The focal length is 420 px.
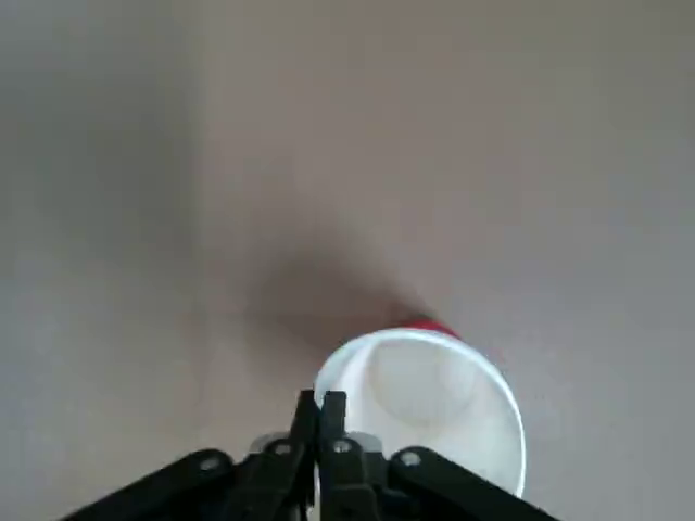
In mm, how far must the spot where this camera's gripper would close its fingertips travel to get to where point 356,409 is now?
43

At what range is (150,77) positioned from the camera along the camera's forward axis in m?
0.213

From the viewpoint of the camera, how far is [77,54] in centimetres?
21.1

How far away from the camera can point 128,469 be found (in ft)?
0.723

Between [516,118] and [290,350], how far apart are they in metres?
0.171

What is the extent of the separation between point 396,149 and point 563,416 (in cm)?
17.2

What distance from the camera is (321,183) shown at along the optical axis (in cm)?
21.9

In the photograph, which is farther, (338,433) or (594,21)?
(594,21)

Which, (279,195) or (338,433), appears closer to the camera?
(338,433)

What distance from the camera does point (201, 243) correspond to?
0.218 metres

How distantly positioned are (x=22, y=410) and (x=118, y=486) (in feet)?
0.209

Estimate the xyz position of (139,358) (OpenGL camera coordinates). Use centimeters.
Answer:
(-10.9, -5.0, -21.9)

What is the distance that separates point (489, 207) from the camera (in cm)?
22.4

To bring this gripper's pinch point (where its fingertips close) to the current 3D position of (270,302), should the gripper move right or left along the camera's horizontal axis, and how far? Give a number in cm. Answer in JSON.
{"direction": "left", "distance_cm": 3.2}

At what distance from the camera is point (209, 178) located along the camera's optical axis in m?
0.217

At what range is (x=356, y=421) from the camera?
0.192 m

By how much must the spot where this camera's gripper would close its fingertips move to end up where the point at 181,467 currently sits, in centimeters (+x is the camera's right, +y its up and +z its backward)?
(-3.2, 0.4, 5.4)

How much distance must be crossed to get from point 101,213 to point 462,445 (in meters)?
0.208

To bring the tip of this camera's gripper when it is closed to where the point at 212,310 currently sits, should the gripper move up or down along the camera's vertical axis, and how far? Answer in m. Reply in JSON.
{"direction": "up", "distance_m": 0.029}

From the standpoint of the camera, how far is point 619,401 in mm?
231

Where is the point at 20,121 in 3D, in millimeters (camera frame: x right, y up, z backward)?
(-167, 72, -211)

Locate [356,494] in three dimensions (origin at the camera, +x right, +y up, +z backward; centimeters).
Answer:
(0.2, -4.6, -8.2)

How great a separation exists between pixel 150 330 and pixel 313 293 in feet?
0.285

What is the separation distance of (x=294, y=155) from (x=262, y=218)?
0.037 m
